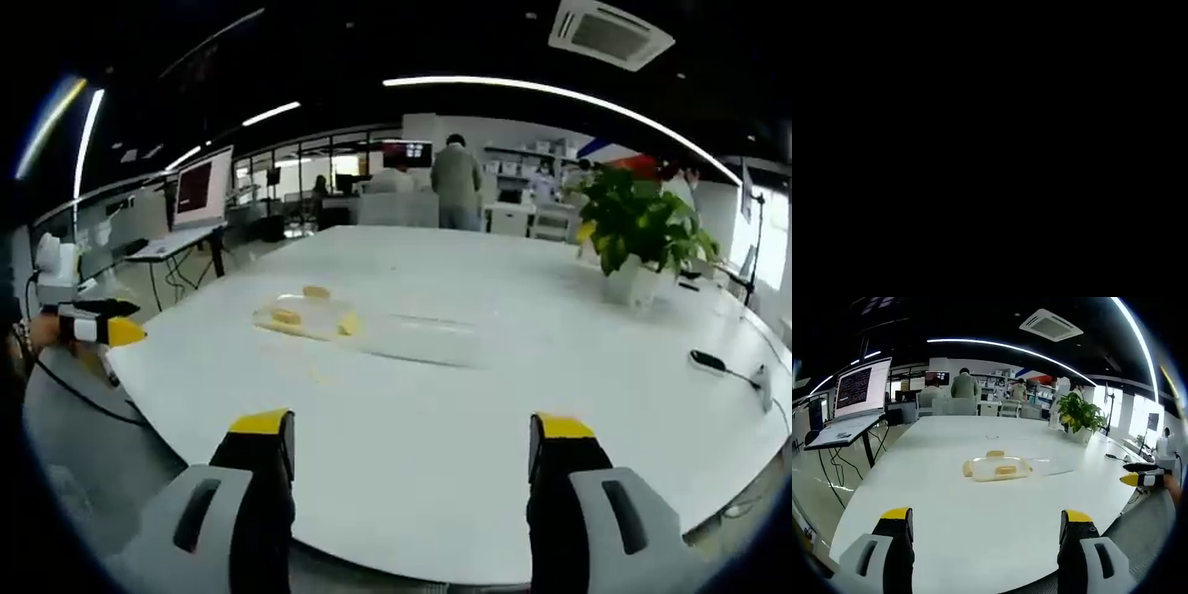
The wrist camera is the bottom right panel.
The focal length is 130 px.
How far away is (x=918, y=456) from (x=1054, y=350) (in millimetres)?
5204

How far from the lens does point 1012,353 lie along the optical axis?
175.09 inches

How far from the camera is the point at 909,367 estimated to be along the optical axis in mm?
4229

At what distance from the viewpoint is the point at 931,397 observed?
2190mm

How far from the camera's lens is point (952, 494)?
0.275 metres

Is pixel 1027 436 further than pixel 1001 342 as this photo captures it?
No

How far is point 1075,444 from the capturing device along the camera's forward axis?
2.304 feet

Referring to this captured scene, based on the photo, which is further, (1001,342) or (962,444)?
(1001,342)

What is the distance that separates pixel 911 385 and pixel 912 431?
5633 mm

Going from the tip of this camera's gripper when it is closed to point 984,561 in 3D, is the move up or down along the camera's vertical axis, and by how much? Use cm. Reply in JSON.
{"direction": "down", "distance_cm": 11.5}

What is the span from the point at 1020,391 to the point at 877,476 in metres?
4.662

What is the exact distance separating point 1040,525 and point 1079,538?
0.612 feet

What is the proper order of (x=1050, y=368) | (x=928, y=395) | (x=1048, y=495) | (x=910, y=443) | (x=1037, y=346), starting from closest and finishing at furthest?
(x=1048, y=495) < (x=910, y=443) < (x=928, y=395) < (x=1037, y=346) < (x=1050, y=368)

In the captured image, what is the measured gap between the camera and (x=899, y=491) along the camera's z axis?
252 mm

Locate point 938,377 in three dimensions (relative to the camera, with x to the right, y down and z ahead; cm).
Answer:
(-123.4, -185.1, 279.8)

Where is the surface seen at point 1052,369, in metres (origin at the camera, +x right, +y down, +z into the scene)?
(3.215, -3.979, 4.949)

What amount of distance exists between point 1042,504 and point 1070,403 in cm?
71.8

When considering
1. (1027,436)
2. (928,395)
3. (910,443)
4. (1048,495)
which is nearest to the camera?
(1048,495)

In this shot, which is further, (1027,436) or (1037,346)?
(1037,346)

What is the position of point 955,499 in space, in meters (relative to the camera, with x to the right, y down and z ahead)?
(-0.068, 0.105, 0.262)

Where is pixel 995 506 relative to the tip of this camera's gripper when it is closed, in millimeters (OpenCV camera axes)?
(19, 66, 132)

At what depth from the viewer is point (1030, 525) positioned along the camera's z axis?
210 mm

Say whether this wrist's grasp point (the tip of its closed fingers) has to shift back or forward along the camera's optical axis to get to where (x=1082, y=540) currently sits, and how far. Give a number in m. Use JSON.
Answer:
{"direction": "back", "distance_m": 0.075}

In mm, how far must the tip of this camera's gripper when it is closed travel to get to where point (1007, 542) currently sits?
121

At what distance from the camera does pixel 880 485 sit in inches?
9.84

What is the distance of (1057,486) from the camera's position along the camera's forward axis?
32.1 cm

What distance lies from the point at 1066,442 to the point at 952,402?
4.045 feet
